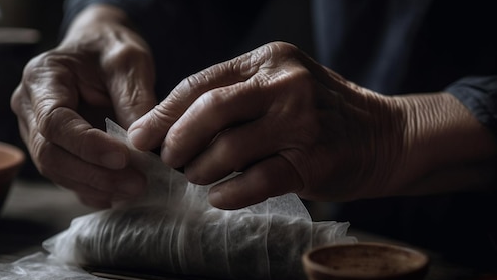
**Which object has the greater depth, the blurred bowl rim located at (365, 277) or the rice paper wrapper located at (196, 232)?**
I'd go with the rice paper wrapper.

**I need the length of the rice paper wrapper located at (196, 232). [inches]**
My estimate is 8.0 inches.

